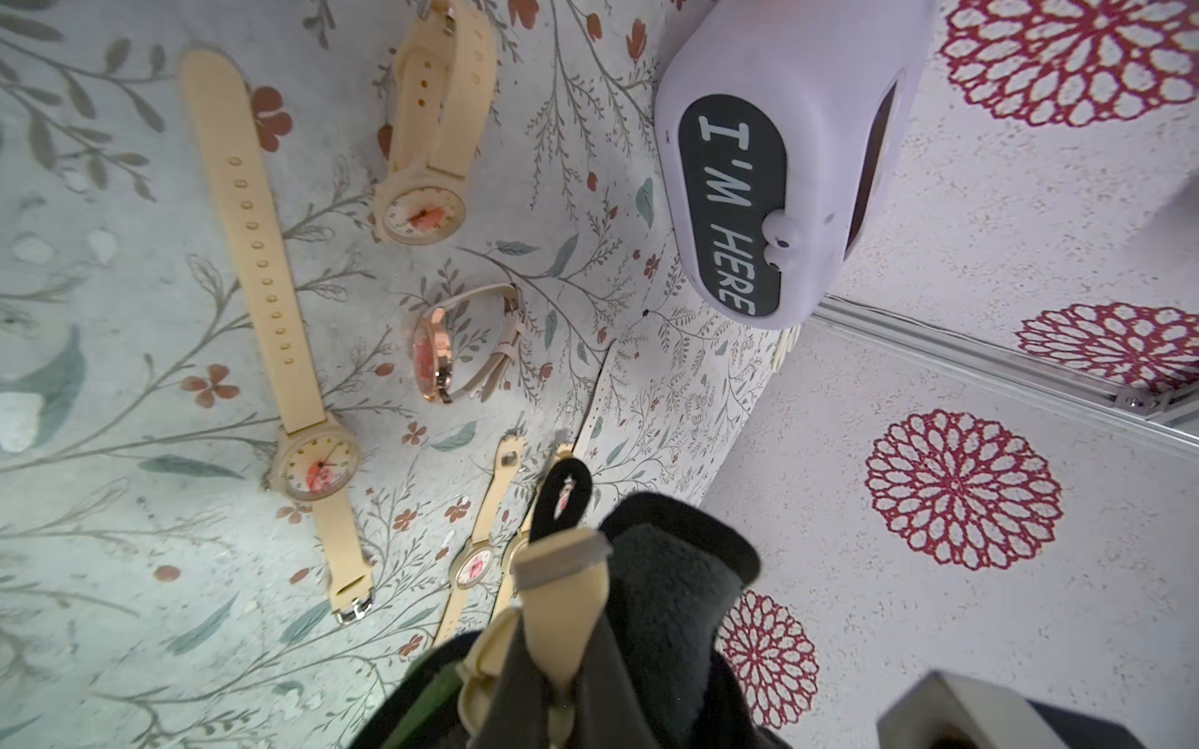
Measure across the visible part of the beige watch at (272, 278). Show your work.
Physical span ≈ 22.5 cm
Opposite edges: (222, 55), (349, 620)
Apparent span = √((349 − 222)² + (620 − 55)²) = 579 px
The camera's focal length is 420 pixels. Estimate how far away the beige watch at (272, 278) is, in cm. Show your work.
Depth = focal length × physical span / apparent span = 420 × 22.5 / 579 = 16.3 cm
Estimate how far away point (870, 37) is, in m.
0.176
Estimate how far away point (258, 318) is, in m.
0.137
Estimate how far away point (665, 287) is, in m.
0.324
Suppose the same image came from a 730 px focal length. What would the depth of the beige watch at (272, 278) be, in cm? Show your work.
Depth = focal length × physical span / apparent span = 730 × 22.5 / 579 = 28.4 cm
